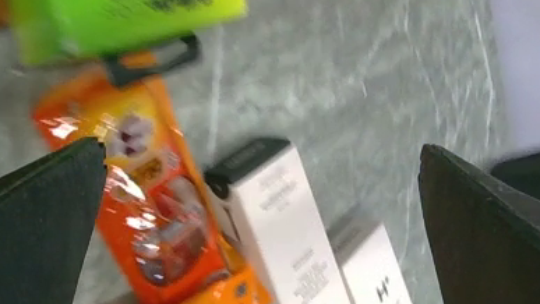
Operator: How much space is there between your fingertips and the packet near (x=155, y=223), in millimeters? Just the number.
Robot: 173
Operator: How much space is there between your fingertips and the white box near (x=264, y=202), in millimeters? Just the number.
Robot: 200
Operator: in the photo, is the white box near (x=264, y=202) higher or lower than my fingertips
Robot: lower
